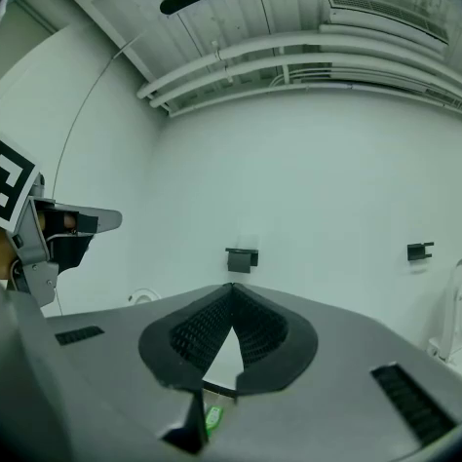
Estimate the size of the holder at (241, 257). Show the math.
Real size ≈ 17.1 cm
Edges: (228, 259), (258, 261)
Apparent size = √((258 - 228)² + (261 - 259)²) = 30 px
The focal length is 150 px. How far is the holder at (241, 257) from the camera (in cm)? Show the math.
Depth = focal length · real size / apparent size = 150 · 17.1 / 30 = 85.5 cm
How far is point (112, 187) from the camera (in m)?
1.044
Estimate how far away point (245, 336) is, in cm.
8.5
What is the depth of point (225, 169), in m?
1.067
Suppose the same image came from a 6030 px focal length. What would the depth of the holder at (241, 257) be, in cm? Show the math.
Depth = focal length · real size / apparent size = 6030 · 17.1 / 30 = 3437.1 cm
